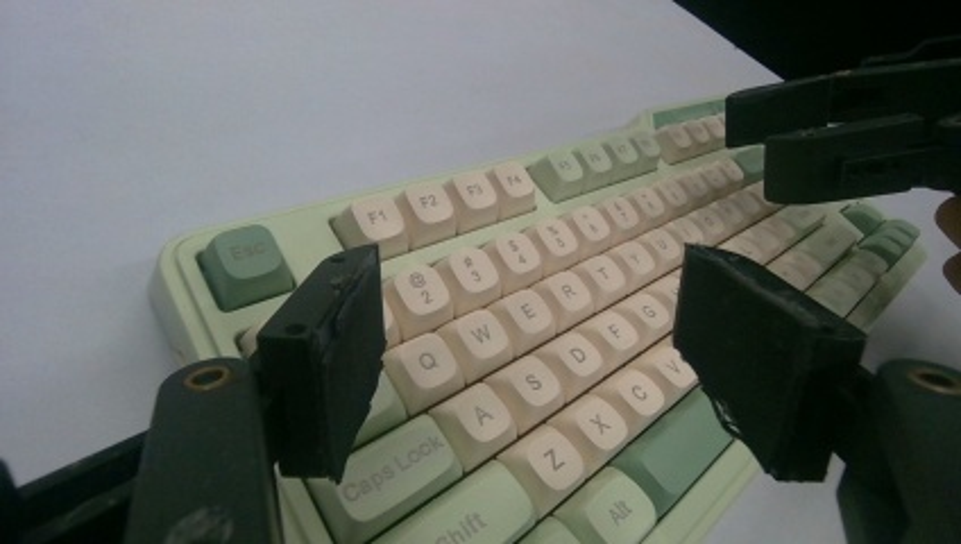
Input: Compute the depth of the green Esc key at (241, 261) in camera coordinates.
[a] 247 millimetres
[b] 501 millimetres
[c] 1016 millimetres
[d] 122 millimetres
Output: d
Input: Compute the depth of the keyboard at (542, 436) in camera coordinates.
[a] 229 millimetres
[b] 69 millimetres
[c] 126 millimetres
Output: c
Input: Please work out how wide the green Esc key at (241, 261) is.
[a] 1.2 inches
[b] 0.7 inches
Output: b
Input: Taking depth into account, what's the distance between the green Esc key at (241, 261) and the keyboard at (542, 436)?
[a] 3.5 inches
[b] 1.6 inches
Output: a
